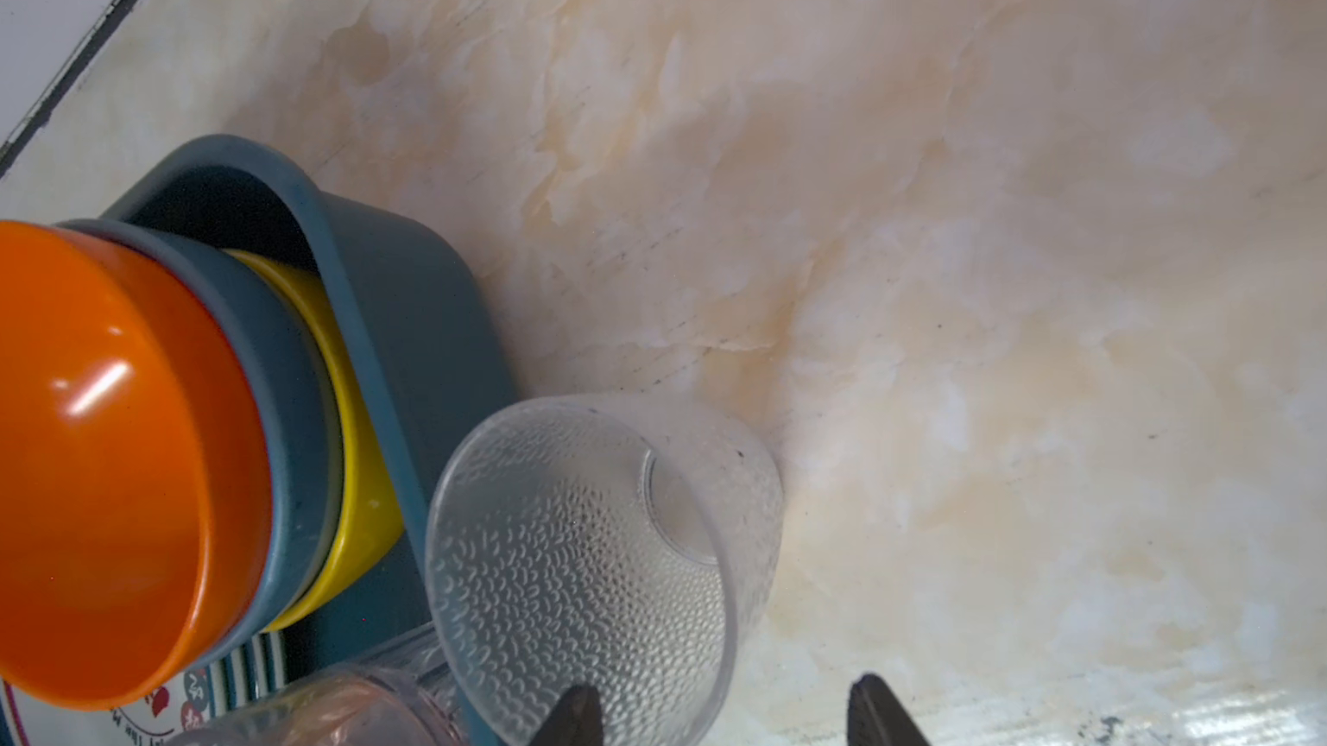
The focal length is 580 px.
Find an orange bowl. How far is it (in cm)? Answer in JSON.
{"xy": [92, 457], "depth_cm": 16.6}
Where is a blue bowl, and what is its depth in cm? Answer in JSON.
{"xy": [265, 331], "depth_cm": 14.7}
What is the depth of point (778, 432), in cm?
18.0
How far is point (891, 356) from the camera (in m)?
0.167
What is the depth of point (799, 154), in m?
0.172
